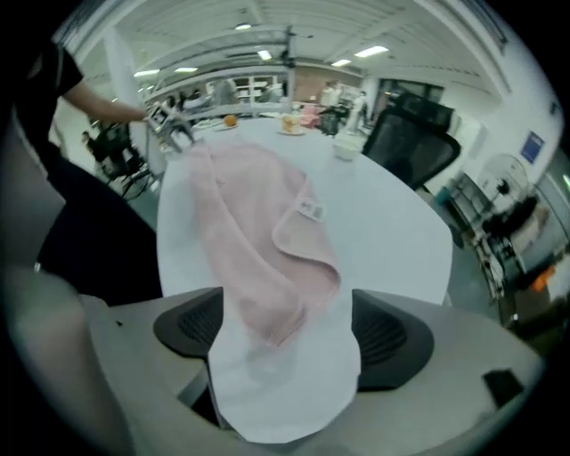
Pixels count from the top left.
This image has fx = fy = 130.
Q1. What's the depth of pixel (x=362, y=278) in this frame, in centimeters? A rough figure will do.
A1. Around 17 cm.

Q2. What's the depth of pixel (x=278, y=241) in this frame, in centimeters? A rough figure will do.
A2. Around 20 cm.

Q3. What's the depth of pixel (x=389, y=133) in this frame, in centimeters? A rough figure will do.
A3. Around 56 cm.

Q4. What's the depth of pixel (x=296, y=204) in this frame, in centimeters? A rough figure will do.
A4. Around 25 cm.

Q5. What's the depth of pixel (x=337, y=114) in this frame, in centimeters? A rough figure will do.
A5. Around 143 cm.

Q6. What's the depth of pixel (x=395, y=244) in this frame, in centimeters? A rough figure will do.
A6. Around 21 cm.

